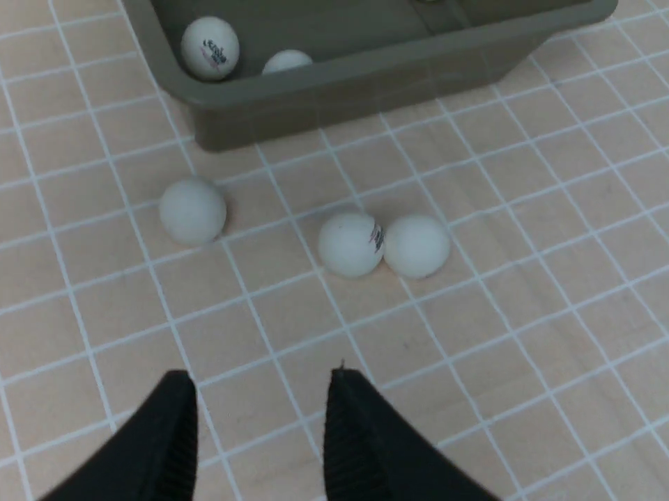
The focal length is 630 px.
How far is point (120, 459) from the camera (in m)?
0.083
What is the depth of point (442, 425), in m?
0.355
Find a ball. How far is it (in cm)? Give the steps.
Location: (194, 206)
Opposite edges: (182, 180), (203, 244)
Size in the image = √((203 - 182)² + (244 - 180)²) = 67 px
Physical size ≈ 3.9 cm
Depth = focal length · physical size / size in the image = 630 · 3.9 / 67 = 36.7 cm
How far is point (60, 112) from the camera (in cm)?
41.8
